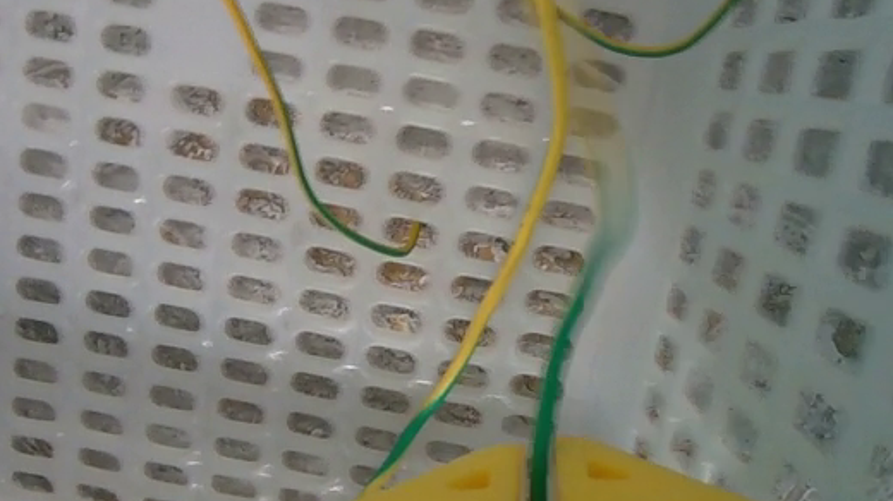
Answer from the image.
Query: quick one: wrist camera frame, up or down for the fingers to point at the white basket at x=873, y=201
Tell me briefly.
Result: Should be up.
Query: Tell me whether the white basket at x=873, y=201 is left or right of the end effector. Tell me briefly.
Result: That's right.
